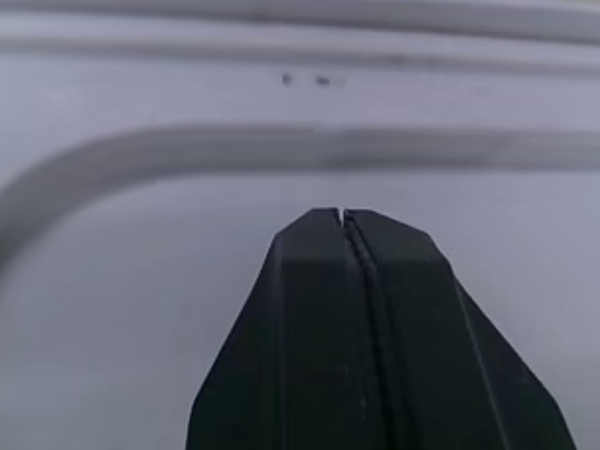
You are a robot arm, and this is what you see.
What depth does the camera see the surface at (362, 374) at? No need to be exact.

Depth: 6 centimeters.

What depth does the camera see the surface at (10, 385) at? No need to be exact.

Depth: 9 centimeters.

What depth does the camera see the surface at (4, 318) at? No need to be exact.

Depth: 9 centimeters.

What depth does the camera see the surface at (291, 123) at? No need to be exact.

Depth: 11 centimeters.

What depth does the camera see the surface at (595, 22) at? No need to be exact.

Depth: 13 centimeters.

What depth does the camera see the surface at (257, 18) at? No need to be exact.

Depth: 11 centimeters.

